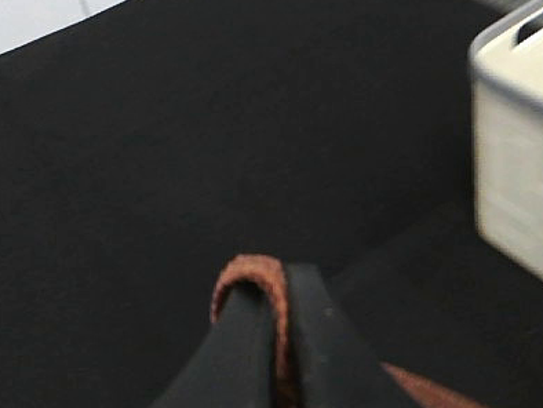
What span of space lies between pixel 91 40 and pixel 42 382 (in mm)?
548

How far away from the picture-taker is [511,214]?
60.8 centimetres

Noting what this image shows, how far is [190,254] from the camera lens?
2.295ft

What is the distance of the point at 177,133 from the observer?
83.2 cm

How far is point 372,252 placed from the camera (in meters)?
0.671

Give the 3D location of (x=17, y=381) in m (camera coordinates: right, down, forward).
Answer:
(-0.226, 0.156, 0.629)

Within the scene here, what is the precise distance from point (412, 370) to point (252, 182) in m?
0.272

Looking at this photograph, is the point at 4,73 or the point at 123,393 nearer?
the point at 123,393

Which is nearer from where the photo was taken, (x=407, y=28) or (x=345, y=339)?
(x=345, y=339)

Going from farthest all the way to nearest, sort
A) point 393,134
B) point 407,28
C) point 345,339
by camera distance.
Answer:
1. point 407,28
2. point 393,134
3. point 345,339

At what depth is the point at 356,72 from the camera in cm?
86.7

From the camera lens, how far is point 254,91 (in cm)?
86.6

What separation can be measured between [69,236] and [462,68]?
0.513 m

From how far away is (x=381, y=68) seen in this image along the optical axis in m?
0.867

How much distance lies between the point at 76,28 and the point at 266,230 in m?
0.524

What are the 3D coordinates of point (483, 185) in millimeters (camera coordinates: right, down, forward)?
(191, -17, 617)

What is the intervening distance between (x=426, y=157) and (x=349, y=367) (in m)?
0.686

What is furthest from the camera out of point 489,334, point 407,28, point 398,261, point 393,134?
point 407,28

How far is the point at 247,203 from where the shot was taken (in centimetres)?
73.8

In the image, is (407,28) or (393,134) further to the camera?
(407,28)

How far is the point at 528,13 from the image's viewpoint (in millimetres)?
579

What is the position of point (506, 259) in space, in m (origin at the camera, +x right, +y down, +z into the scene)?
(0.219, 0.051, 0.646)

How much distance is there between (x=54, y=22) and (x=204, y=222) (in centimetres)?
51.1
